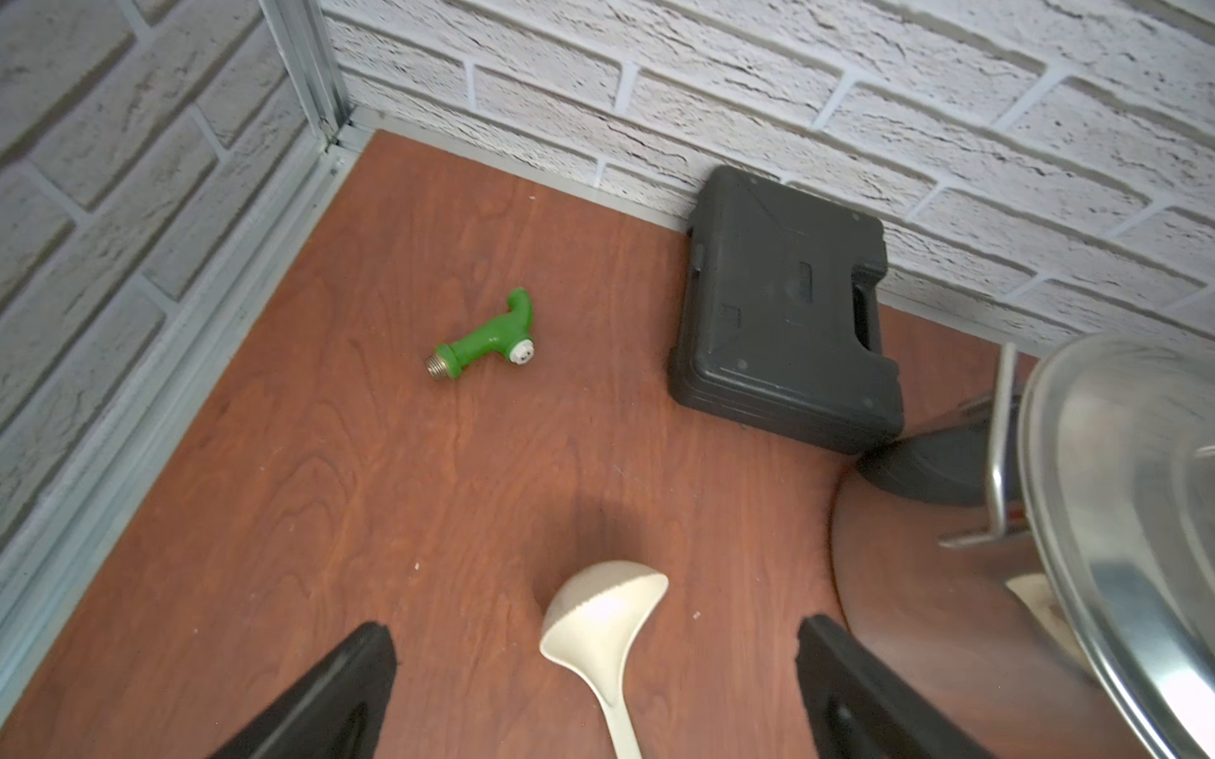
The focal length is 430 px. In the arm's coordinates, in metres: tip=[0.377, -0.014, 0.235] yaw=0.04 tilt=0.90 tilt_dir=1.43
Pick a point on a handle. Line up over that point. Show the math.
Handle: pixel (997, 530)
Where the gripper would land: (525, 604)
Error right in the picture ≈ 0.232 m
Error up in the picture ≈ 0.035 m
Picture right, in the arm's axes = (cos(yaw), sin(yaw)) = (cos(0.04), sin(0.04)) = (0.999, 0.040)
Picture up, in the arm's axes = (-sin(yaw), cos(yaw)) = (-0.040, 0.999)
Move = error right * picture right + error up * picture up = 0.232 * (0.999, 0.040) + 0.035 * (-0.040, 0.999) = (0.230, 0.044) m
New position = tip + move = (0.377, -0.014) + (0.230, 0.044) = (0.607, 0.030) m
Length of the move = sqrt(0.230^2 + 0.044^2) = 0.234 m
Lined up to begin with (within 0.02 m)? 0.234 >= 0.02, so no
